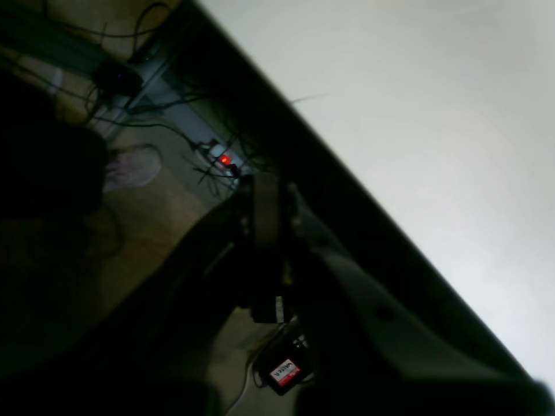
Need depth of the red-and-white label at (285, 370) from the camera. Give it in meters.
0.81 m

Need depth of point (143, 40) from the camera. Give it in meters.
0.72 m

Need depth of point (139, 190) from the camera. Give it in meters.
0.83 m

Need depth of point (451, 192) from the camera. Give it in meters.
0.14 m

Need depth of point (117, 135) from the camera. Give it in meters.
0.79 m

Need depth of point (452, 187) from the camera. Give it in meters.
0.13 m

